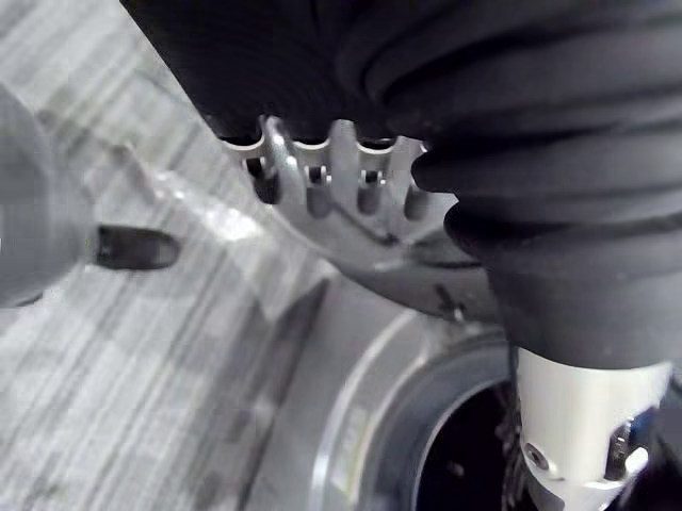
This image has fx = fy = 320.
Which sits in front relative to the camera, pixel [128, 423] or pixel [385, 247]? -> pixel [385, 247]
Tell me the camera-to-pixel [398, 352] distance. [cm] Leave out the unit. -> 40.3
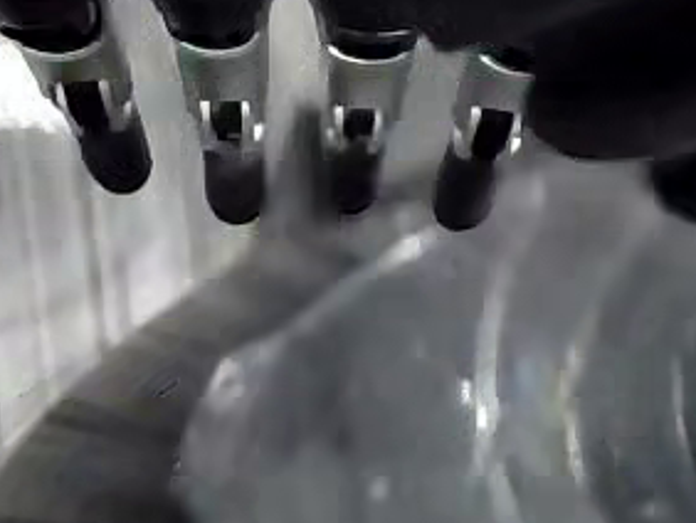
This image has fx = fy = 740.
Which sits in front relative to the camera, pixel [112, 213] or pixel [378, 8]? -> pixel [378, 8]
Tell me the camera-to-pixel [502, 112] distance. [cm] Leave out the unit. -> 17.9
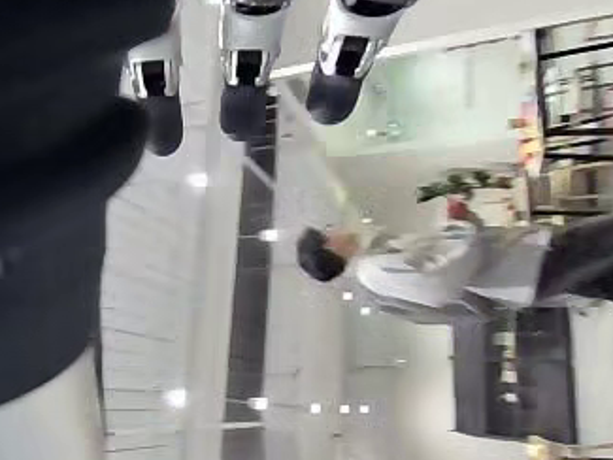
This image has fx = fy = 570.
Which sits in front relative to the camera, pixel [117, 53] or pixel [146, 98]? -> pixel [117, 53]
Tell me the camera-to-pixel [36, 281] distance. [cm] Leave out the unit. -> 6.5
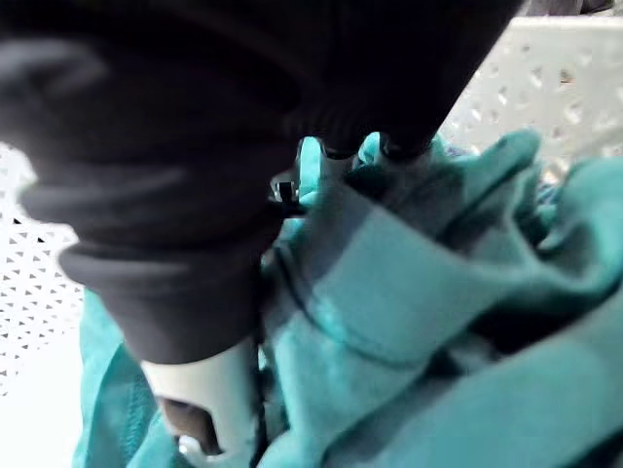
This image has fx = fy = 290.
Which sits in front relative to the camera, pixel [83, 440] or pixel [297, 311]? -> pixel [297, 311]
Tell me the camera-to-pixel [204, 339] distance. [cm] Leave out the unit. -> 6.1
